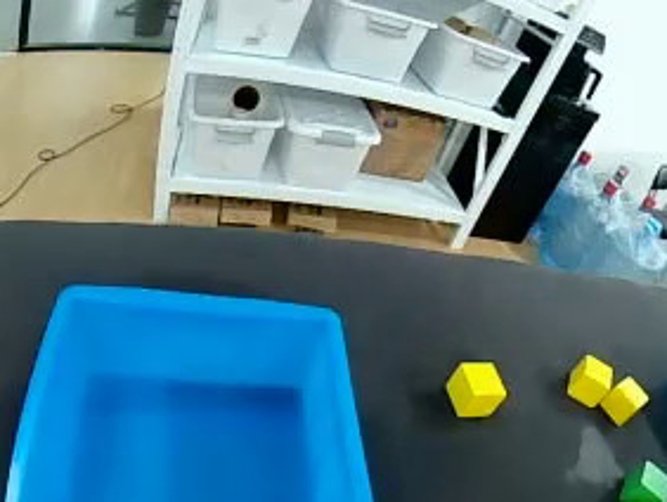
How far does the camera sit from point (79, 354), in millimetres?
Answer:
approximately 272 millimetres
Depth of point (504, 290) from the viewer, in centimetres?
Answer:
approximately 49.5 centimetres
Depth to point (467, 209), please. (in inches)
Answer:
approximately 70.8 inches
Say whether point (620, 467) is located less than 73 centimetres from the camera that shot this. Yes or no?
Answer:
yes
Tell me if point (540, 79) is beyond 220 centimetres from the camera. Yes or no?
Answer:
no
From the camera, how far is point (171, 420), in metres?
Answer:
approximately 0.286 metres
